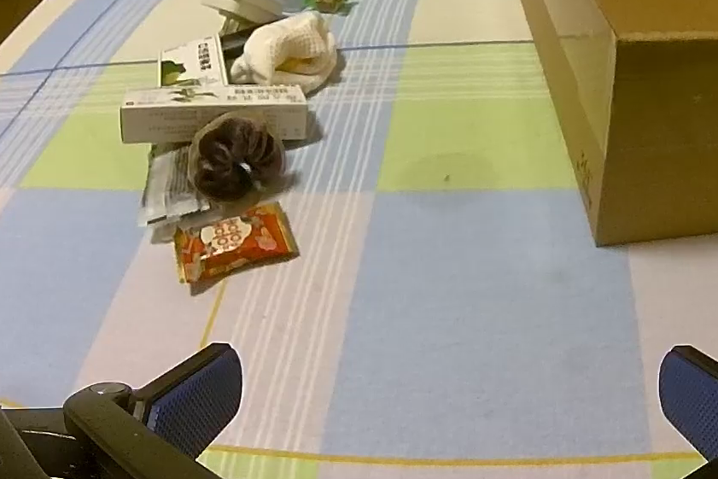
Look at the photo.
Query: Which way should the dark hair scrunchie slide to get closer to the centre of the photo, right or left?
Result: Right
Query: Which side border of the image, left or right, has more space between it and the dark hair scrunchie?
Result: Right
